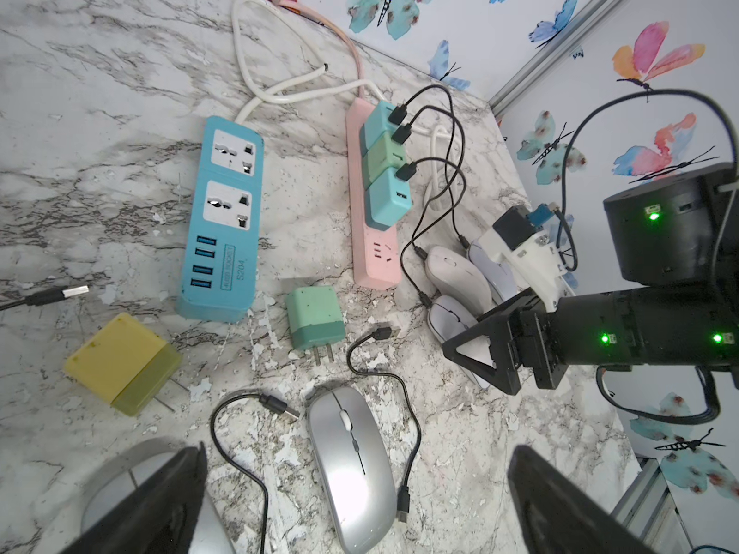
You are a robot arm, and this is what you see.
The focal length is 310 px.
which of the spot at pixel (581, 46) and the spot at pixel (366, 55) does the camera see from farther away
the spot at pixel (581, 46)
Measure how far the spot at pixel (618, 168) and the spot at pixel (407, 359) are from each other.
approx. 565 millimetres
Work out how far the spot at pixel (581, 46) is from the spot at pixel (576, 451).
approx. 690 millimetres
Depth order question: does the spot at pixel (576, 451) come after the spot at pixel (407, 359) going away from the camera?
yes
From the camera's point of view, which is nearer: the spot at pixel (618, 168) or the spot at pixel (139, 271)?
the spot at pixel (139, 271)
